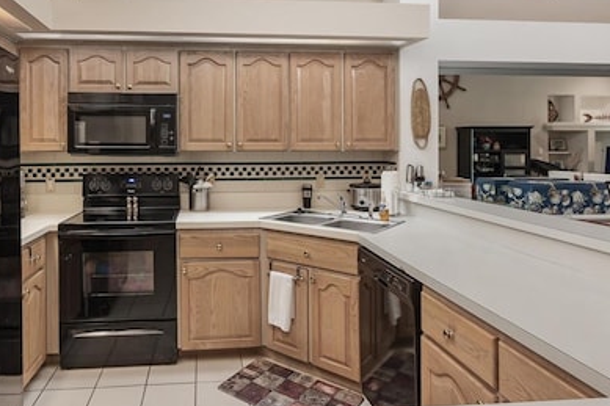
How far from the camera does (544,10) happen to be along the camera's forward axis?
4221 millimetres

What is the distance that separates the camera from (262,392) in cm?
274

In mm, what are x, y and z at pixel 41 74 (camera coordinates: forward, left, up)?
(3021, 1776, 867)

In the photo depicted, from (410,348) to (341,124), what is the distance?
1.85 meters

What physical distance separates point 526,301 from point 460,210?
1.16m

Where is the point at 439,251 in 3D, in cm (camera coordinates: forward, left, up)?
(233, -59, -22)

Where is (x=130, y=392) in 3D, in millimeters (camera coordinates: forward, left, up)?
(2639, 981, -1063)

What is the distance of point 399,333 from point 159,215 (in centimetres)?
186

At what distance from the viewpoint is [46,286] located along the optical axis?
2769 millimetres

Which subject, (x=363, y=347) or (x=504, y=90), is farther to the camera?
(x=504, y=90)

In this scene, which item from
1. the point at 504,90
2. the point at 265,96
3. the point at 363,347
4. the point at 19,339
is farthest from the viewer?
the point at 504,90

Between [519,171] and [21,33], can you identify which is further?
[519,171]

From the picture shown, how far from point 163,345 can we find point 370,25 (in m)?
2.43

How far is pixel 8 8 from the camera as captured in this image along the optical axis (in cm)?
232

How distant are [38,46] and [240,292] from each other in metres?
2.12

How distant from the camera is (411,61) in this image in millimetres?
3576

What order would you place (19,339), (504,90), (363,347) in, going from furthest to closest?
(504,90) > (363,347) > (19,339)

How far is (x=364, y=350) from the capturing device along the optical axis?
8.74 ft

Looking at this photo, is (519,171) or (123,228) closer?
(123,228)

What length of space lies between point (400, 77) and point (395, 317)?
1964 millimetres

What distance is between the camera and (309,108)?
135 inches

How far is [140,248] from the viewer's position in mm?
2898

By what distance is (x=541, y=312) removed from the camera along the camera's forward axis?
1534 mm
